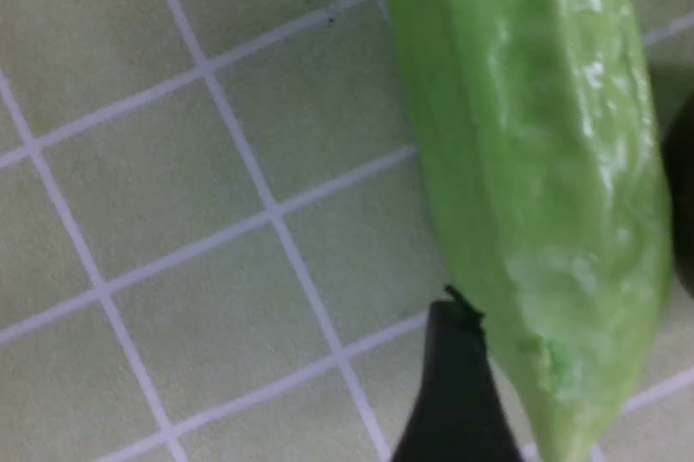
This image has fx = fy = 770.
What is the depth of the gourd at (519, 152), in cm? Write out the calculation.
Actual size: about 4.6 cm
Opposite edges: (422, 173), (657, 124)
Size in the image = sqrt((657 - 422)^2 + (173 - 124)^2) = 240 px
Depth = focal length * actual size / size in the image = 770 * 4.6 / 240 = 14.8 cm
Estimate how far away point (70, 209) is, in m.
0.190
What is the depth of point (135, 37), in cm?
19.2
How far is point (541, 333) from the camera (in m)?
0.140
